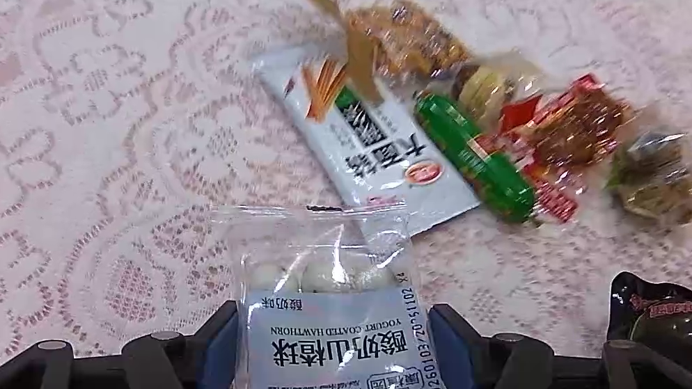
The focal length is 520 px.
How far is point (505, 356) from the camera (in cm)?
10.2
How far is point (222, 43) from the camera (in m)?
0.309
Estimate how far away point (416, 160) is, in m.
0.260
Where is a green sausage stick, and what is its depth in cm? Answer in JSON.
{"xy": [500, 186], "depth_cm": 24.6}
